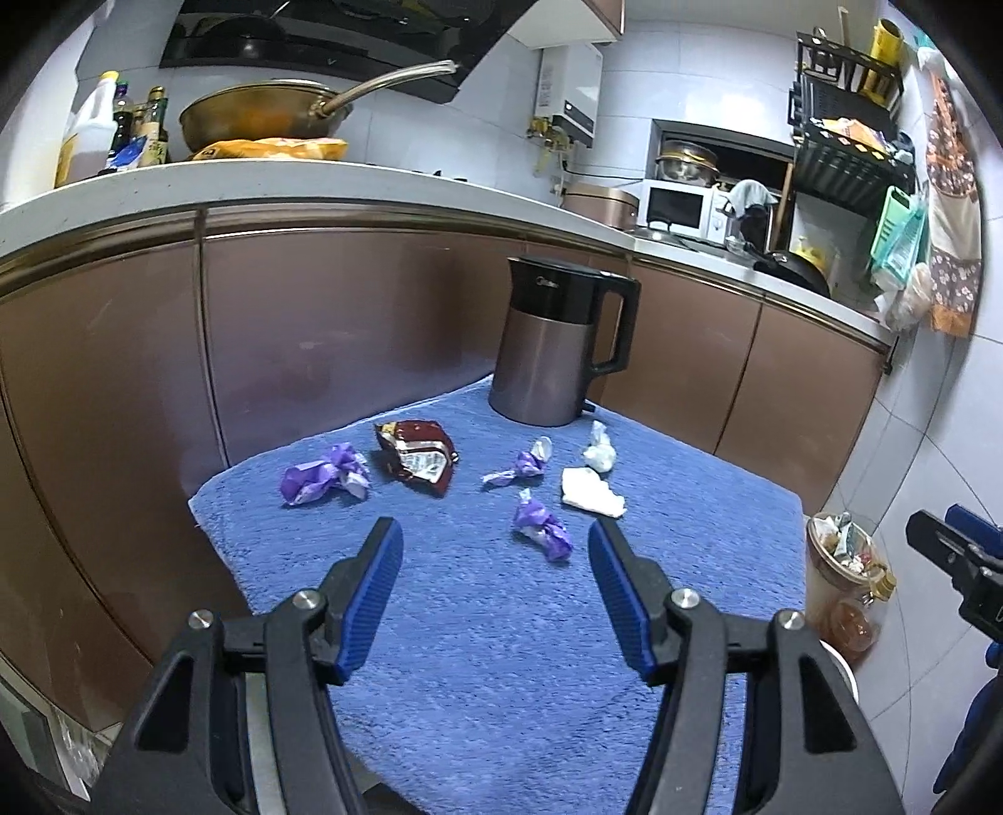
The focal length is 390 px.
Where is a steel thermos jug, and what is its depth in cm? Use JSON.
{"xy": [545, 369], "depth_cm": 55.2}
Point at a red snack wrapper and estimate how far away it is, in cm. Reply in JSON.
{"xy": [419, 451], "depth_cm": 43.5}
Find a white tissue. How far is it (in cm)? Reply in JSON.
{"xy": [583, 488], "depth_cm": 42.5}
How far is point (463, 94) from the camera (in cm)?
97.2
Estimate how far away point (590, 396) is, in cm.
126.4
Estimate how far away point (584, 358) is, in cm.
56.4
